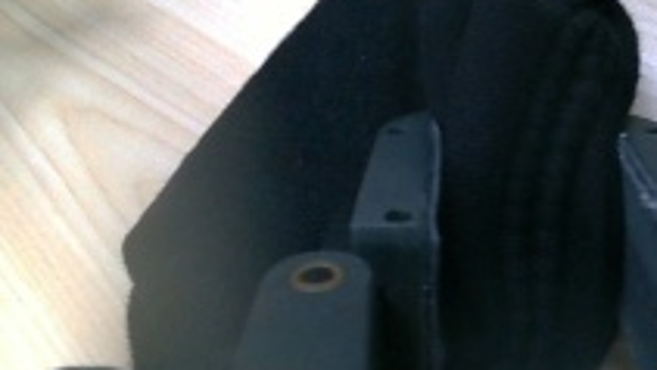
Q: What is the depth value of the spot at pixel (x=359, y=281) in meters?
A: 0.07 metres.
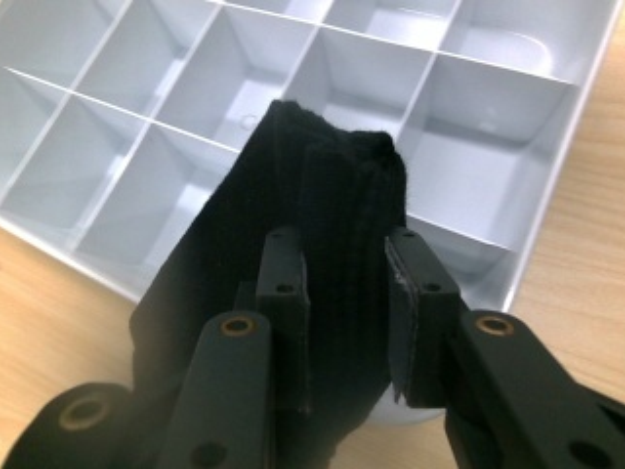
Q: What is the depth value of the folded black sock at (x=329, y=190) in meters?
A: 0.09 metres.
